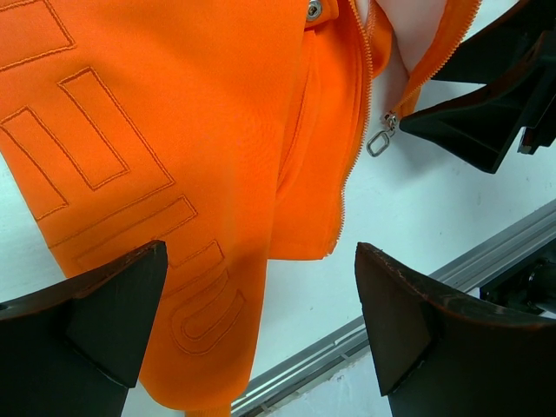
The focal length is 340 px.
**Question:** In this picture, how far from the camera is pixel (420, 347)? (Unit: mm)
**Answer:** 82 mm

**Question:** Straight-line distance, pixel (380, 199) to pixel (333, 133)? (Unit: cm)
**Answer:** 8.6 cm

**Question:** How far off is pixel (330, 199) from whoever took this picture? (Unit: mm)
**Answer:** 289 mm

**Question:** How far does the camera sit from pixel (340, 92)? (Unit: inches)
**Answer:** 10.6 in

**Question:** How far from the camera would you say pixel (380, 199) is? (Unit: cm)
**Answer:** 32.0 cm

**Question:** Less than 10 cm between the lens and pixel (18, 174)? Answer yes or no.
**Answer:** no

